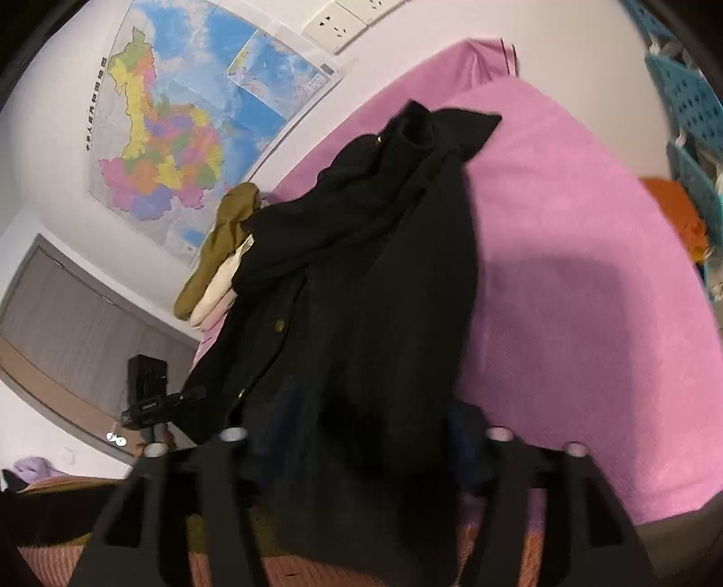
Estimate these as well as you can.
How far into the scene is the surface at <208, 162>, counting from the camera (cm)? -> Approximately 57.0 cm.
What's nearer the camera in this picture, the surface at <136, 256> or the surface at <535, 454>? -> The surface at <535, 454>.
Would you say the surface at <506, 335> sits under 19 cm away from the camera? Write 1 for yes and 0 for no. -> 1
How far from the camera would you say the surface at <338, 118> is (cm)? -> Approximately 46.9 cm.
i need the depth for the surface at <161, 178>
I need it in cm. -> Approximately 60.8 cm.
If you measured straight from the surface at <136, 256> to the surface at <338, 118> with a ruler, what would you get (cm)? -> Approximately 116.1 cm.
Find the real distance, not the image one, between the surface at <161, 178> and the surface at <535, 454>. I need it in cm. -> Approximately 96.7 cm.
